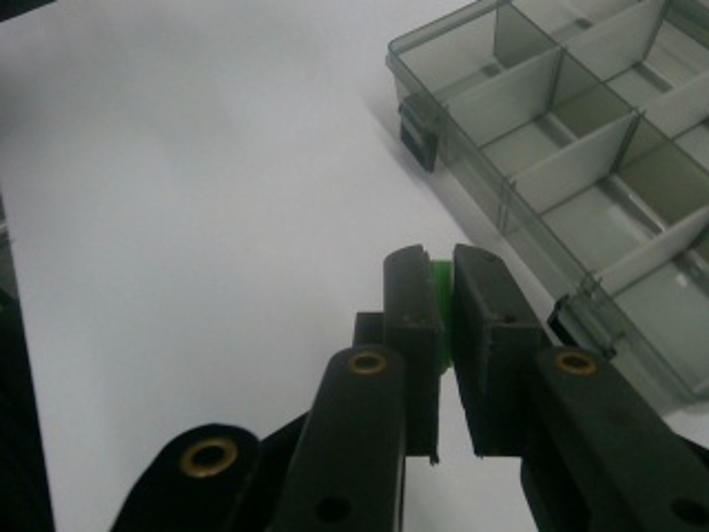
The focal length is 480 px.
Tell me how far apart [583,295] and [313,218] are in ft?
0.43

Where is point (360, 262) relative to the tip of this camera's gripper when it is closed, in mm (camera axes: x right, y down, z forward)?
(-15, -8, 113)

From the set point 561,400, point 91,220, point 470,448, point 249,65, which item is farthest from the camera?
point 249,65

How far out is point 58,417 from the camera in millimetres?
220

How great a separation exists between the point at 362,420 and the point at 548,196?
0.562ft

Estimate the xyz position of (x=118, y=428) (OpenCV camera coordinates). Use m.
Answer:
(-0.099, 0.069, 0.212)

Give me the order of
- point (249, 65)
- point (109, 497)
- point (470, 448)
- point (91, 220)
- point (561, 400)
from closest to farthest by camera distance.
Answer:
point (561, 400) → point (470, 448) → point (109, 497) → point (91, 220) → point (249, 65)

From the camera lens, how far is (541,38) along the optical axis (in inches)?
8.45

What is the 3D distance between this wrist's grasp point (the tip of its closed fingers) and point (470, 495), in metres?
0.10

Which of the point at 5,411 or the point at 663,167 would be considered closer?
the point at 663,167

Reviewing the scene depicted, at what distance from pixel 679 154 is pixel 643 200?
0.04 meters

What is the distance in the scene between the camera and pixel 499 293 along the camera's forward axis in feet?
0.27

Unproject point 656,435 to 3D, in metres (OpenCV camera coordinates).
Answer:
(0.035, 0.020, 0.053)

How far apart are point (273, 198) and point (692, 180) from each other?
0.613ft

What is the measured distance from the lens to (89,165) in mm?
287

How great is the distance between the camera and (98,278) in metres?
0.25

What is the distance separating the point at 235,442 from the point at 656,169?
0.647ft

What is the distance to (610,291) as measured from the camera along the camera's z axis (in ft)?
0.59

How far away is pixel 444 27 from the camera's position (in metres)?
0.23

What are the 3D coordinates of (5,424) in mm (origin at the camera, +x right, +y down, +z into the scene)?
(-189, 86, 277)

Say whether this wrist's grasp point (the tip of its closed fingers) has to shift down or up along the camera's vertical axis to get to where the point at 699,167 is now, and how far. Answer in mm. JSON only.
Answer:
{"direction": "up", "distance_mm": 43}

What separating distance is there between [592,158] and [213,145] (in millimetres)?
197

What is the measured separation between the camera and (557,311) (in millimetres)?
173

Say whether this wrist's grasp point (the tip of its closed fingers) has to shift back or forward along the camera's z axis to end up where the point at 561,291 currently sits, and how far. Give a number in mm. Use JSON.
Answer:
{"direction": "forward", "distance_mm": 66}

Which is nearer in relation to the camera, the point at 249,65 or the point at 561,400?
the point at 561,400

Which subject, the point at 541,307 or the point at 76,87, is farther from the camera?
the point at 76,87

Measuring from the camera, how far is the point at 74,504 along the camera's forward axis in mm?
201
